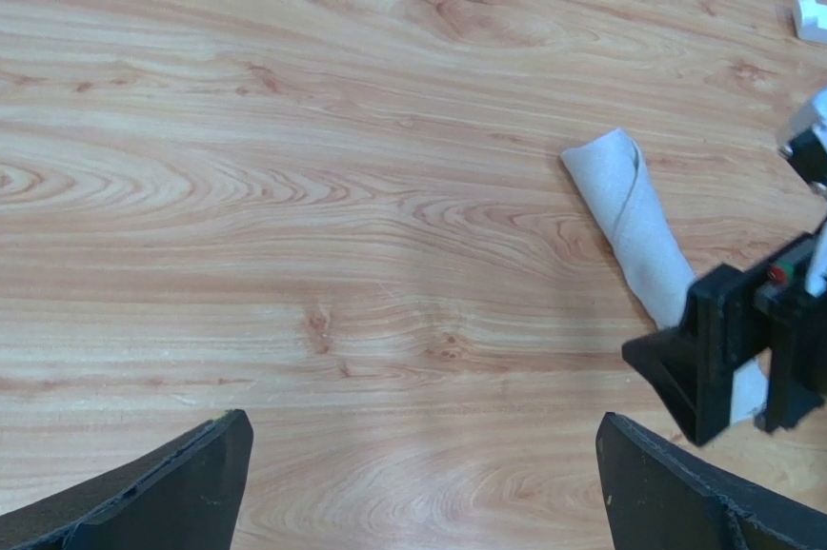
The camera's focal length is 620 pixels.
Robot, how far are your fingertips from the cloth at 606,165?
1: 391 millimetres
2: 217 millimetres
1

